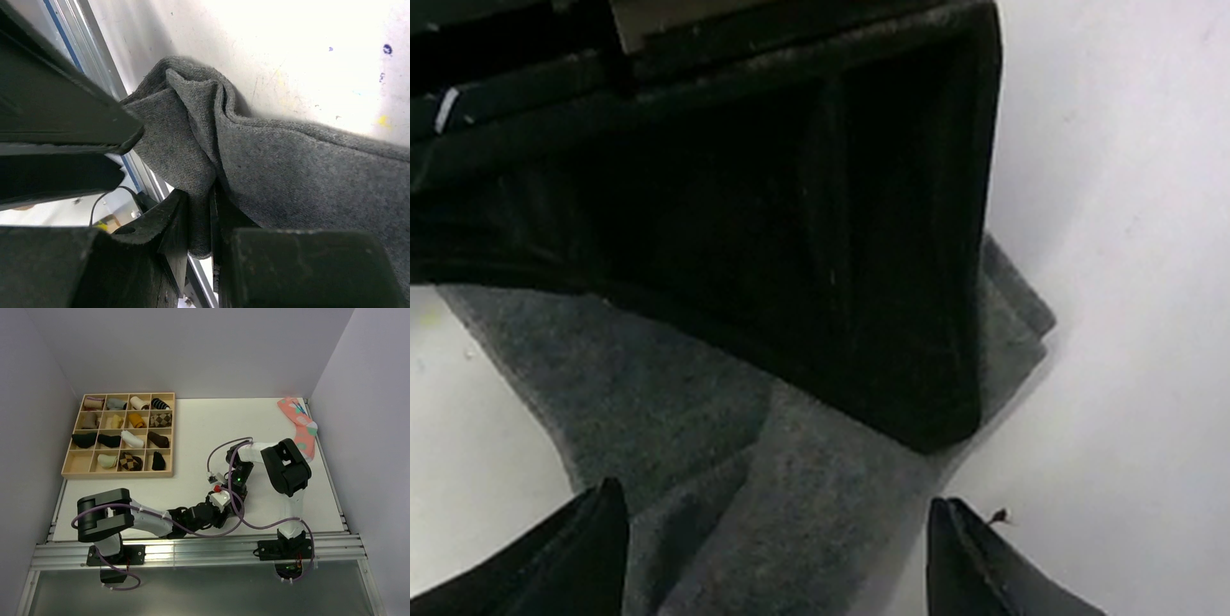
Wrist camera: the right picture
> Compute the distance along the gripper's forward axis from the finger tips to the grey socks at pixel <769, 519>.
1.5 cm
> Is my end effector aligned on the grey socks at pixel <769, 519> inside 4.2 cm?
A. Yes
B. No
A. Yes
